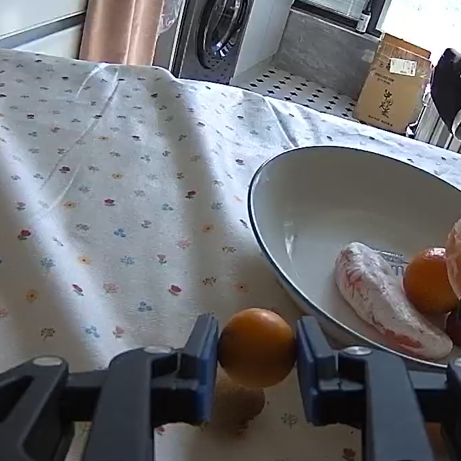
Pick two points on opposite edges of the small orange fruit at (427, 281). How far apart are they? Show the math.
Real size ≈ 3.8 cm
Edges: (421, 252), (435, 314)
Size in the image = √((435 - 421)² + (314 - 252)²) = 64 px
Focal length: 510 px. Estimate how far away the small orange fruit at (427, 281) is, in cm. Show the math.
Distance from the camera = focal length × real size / size in the image = 510 × 3.8 / 64 = 30.3 cm
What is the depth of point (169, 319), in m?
0.249
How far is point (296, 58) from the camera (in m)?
2.836
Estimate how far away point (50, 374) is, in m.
0.086
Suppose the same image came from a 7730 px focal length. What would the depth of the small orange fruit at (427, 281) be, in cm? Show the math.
Distance from the camera = focal length × real size / size in the image = 7730 × 3.8 / 64 = 459.0 cm
